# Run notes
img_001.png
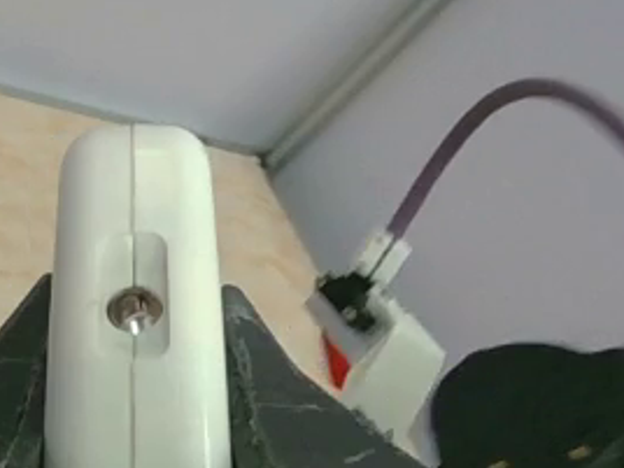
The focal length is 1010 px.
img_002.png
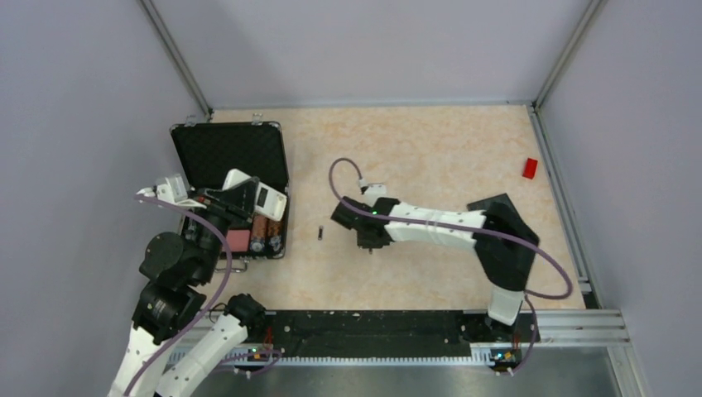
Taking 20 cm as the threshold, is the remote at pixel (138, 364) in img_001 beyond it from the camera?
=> no
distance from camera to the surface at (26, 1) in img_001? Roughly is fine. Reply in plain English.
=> It's about 84 cm away.
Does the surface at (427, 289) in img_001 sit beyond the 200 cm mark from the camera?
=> no
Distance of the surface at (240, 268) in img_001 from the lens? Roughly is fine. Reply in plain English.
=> I'd say 96 cm.
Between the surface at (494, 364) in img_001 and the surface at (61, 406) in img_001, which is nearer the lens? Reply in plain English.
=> The surface at (61, 406) in img_001 is closer.
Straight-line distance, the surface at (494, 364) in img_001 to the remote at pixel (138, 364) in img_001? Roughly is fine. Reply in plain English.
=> The distance is about 25 cm.
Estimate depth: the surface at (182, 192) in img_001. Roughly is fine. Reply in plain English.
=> Estimated at 10 cm.
